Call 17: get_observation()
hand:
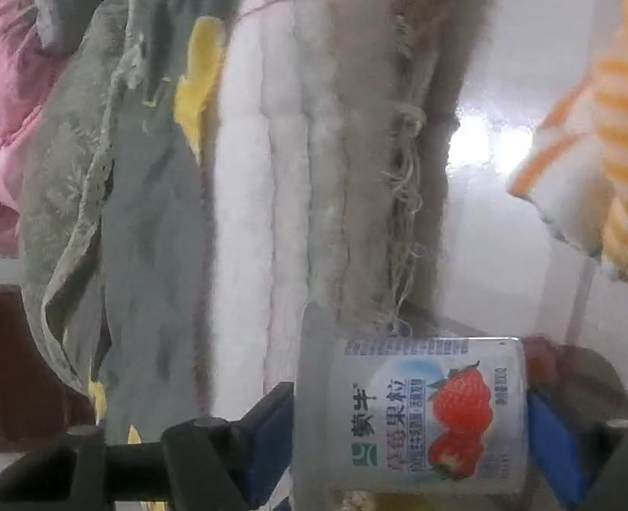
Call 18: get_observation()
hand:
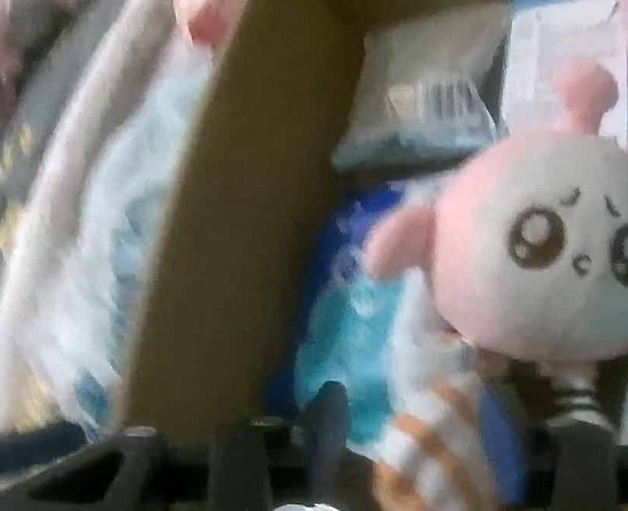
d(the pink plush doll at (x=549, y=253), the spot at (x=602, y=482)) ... 12.4 centimetres.
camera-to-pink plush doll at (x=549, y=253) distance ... 18.0 centimetres.
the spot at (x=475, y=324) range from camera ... 20.0 centimetres.
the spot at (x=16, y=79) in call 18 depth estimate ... 112.0 centimetres.
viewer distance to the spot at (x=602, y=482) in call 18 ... 6.7 centimetres.
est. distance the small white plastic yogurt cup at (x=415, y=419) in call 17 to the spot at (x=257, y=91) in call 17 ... 14.2 centimetres.
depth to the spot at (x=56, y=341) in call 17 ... 65.2 centimetres.
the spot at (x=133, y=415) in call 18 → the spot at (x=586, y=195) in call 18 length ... 20.5 centimetres.
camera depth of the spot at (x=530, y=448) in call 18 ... 9.0 centimetres.
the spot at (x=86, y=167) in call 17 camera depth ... 54.0 centimetres.
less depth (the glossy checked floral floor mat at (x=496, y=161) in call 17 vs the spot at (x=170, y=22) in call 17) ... The glossy checked floral floor mat at (x=496, y=161) in call 17.
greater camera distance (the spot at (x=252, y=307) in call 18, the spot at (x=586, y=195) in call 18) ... The spot at (x=252, y=307) in call 18.
